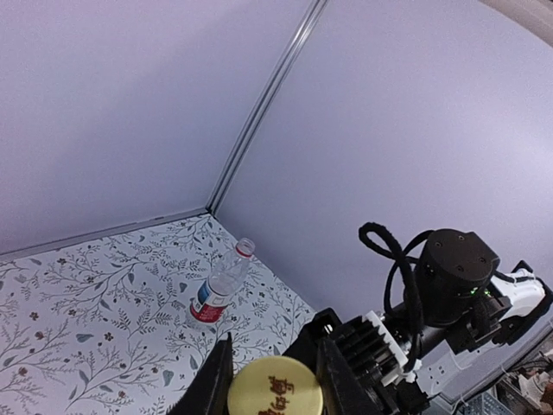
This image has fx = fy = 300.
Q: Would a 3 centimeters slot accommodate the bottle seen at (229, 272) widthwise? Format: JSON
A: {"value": false}
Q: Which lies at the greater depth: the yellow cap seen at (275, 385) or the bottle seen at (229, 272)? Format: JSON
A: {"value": "bottle"}
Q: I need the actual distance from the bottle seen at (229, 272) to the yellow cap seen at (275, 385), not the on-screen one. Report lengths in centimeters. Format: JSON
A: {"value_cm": 42.1}
